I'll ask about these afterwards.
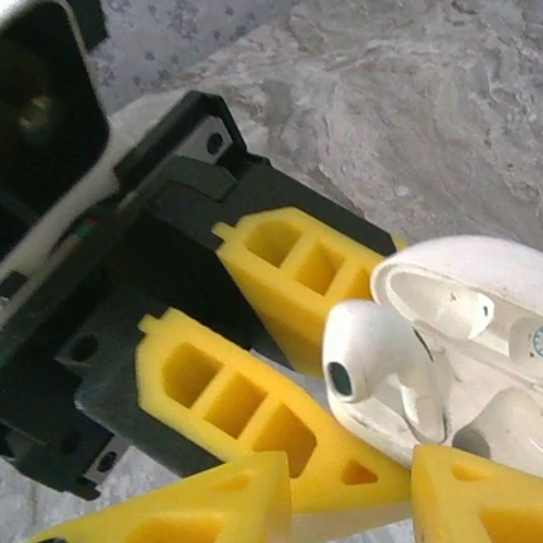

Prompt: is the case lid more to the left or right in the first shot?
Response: Right.

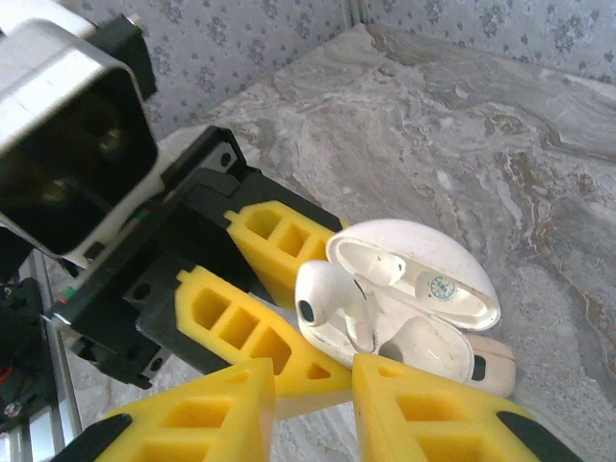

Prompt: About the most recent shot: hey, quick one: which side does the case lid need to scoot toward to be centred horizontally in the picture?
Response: Left.

